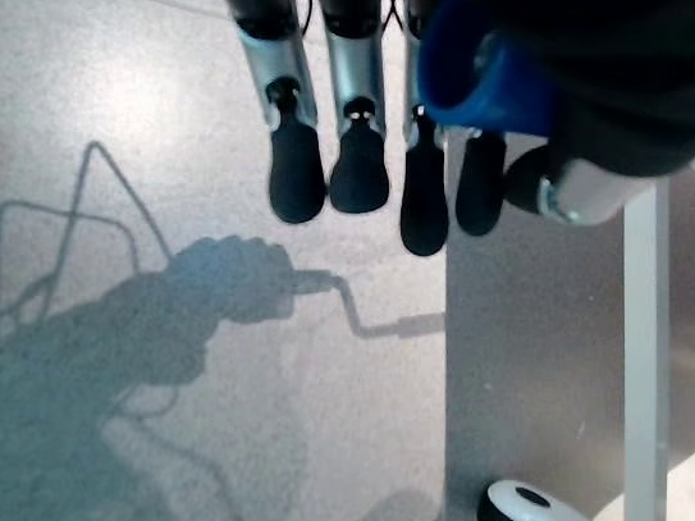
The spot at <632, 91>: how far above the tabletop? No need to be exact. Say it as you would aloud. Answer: Thirty-six centimetres.
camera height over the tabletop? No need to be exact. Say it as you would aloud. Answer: Thirty-nine centimetres.
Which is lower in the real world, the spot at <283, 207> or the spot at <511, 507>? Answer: The spot at <511, 507>.
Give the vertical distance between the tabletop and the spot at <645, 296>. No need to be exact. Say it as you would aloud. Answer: Eighteen centimetres.
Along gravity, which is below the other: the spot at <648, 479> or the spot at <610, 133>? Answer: The spot at <648, 479>.
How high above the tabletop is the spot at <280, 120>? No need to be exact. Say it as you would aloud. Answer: Twenty-seven centimetres.
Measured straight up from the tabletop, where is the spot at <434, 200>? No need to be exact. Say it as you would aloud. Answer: Twenty-nine centimetres.
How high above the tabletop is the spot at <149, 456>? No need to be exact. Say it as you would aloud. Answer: Zero centimetres.
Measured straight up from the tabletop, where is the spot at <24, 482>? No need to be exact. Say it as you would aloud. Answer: Zero centimetres.
